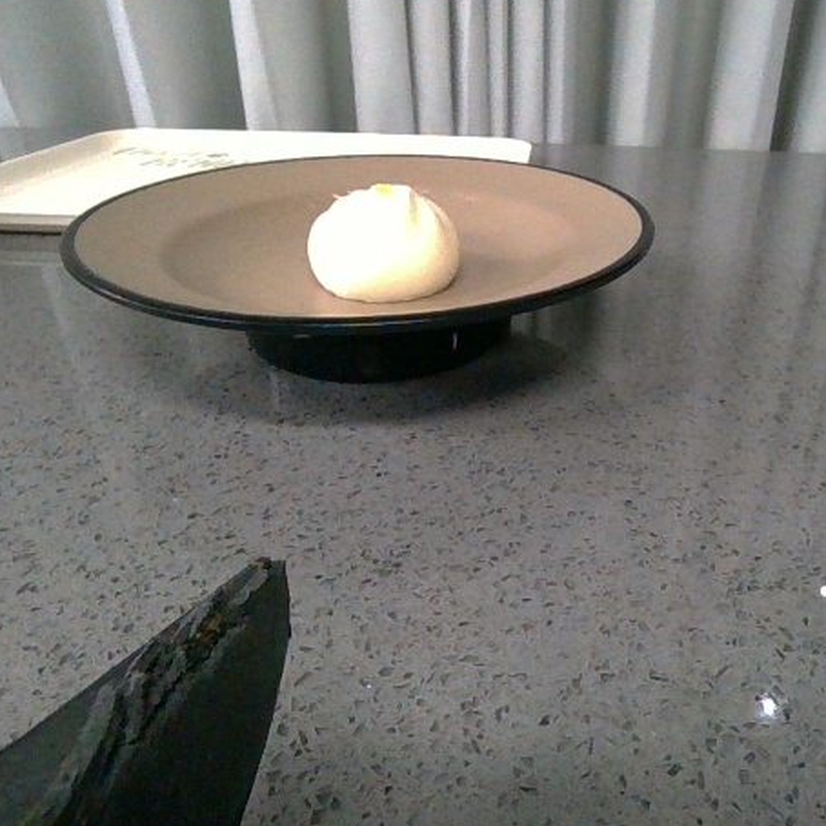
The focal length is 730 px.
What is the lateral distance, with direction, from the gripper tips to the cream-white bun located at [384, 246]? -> left 2.1 inches
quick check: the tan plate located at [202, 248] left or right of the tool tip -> left
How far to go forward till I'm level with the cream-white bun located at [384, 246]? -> 7.0 inches
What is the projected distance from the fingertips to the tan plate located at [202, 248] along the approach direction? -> 8.5 inches
